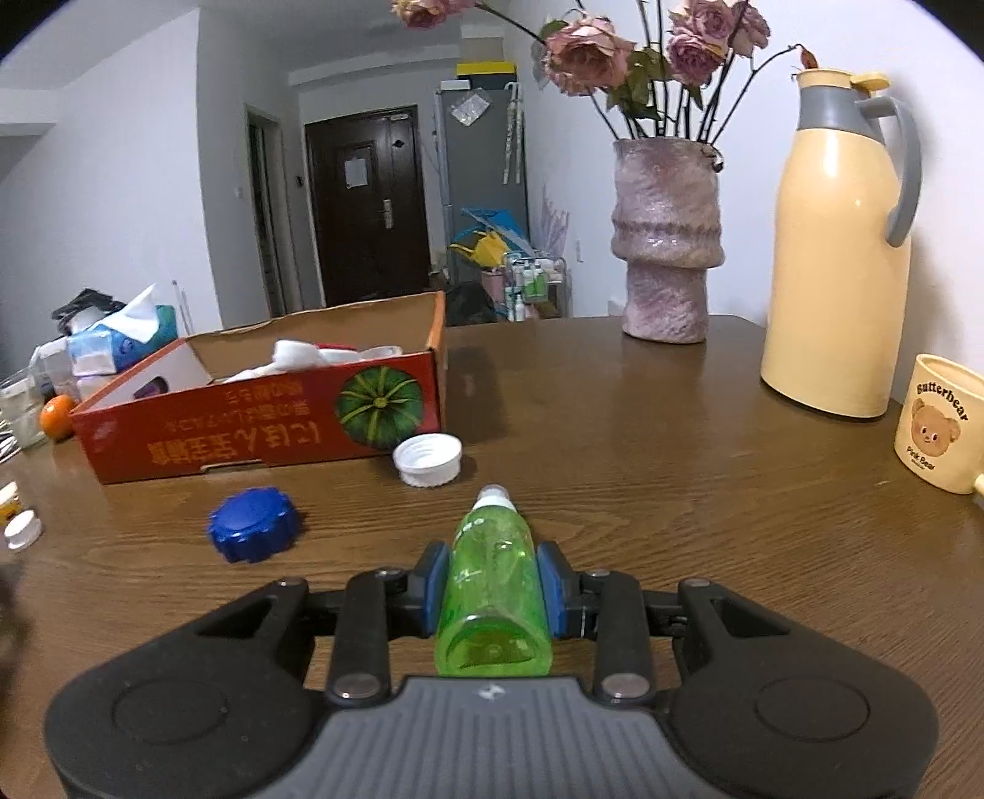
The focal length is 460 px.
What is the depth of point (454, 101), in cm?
233.0
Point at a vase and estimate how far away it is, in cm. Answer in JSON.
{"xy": [666, 246], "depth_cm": 43.4}
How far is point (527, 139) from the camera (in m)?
2.38
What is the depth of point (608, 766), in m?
0.04
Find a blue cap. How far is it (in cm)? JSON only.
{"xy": [253, 524], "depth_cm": 22.1}
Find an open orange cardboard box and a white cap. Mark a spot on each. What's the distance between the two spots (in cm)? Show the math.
Open orange cardboard box: at (270, 423), depth ≈ 28.7 cm
White cap: at (427, 460), depth ≈ 27.1 cm
Gap in the image plane ≈ 11.6 cm
Depth gap = 28.7 - 27.1 = 1.6 cm
Total distance = sqrt(gap in the image plane^2 + depth gap^2) = sqrt(11.6^2 + 1.6^2) = 11.7 cm
